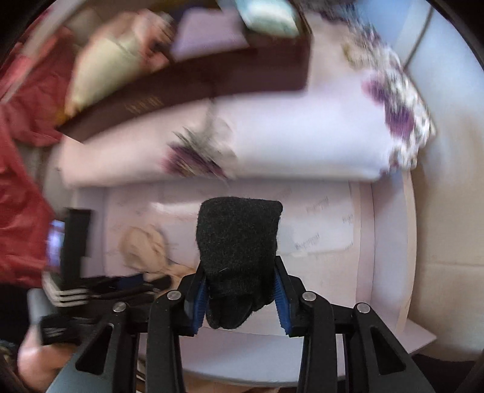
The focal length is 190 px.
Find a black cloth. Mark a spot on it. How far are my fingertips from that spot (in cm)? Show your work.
Where the fingertips would meet: pixel (244, 259), depth ≈ 12.9 cm
Black cloth: pixel (236, 229), depth ≈ 9.9 cm
Forward = object depth - fingertip depth = 9.9 - 12.9 = -3.0 cm
Right of the fingertips ≈ -0.5 cm
Down from the fingertips ≈ -2.5 cm
Straight-line distance = √(forward² + right² + down²) = √((-3.0)² + (-0.5)² + (-2.5)²) = 3.9 cm
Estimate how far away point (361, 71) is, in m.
0.11
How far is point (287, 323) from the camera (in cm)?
6.2
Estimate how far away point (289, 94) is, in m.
0.12
